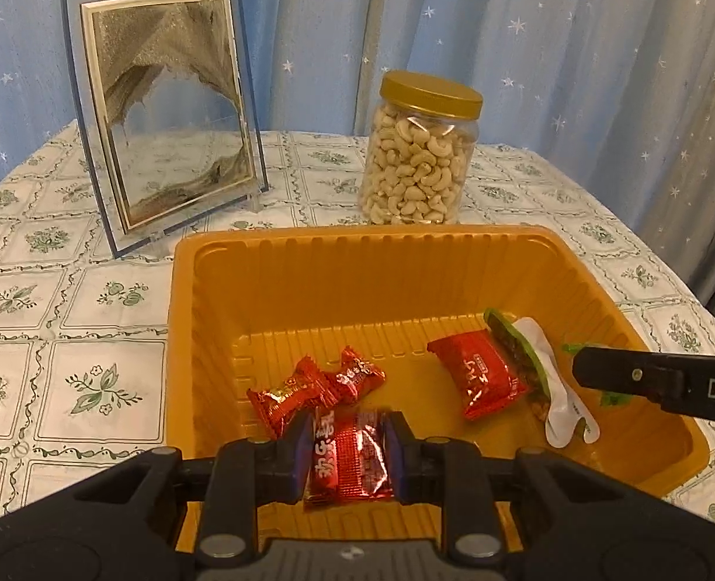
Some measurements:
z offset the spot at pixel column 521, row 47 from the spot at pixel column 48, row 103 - 108 mm
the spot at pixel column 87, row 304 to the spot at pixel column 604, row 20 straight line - 936 mm
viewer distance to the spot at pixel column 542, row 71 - 629 mm
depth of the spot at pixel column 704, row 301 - 1073 mm
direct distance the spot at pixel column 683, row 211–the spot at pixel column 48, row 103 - 1501 mm
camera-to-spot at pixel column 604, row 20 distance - 628 mm
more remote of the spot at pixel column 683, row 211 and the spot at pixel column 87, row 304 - the spot at pixel column 683, row 211
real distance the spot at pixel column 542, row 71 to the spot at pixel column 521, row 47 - 58 mm
